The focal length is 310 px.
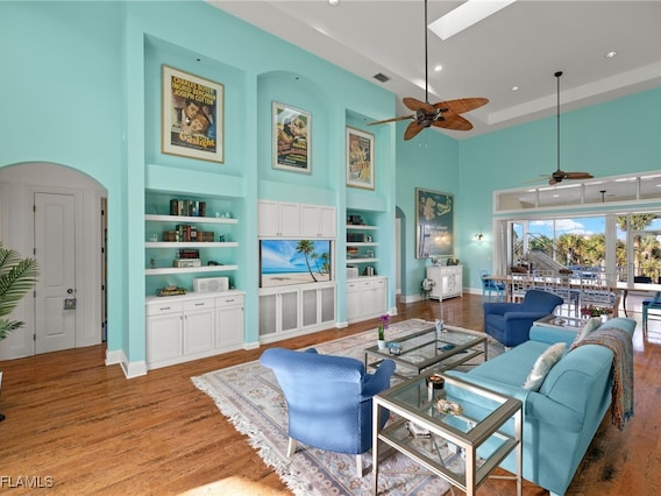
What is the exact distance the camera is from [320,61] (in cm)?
563

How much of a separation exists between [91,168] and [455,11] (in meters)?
5.89

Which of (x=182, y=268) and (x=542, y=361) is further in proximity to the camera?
(x=182, y=268)

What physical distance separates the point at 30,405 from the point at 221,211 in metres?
3.08

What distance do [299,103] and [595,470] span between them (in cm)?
604

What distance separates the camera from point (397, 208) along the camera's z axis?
8406 millimetres

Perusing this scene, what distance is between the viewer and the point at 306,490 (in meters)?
2.01

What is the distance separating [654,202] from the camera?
254 inches

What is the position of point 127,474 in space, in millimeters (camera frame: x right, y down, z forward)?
(-1398, 1569, 2227)

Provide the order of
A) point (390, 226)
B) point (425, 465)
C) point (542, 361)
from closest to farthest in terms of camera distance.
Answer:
point (425, 465)
point (542, 361)
point (390, 226)

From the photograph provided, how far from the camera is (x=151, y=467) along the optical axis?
2290 millimetres

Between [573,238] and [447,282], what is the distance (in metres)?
4.46

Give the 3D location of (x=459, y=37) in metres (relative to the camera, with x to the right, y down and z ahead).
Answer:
(2.27, -3.67, 5.31)

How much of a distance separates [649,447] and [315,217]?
4.81 meters

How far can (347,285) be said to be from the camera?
20.0ft

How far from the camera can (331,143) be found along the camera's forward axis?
19.7 feet

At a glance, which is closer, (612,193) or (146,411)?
(146,411)

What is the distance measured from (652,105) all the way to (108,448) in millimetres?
10758

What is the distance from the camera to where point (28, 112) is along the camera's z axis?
3765mm

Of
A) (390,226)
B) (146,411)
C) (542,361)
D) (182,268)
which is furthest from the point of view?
(390,226)

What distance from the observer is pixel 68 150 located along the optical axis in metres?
3.98

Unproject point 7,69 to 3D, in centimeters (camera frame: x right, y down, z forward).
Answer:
(-361, -201, 368)
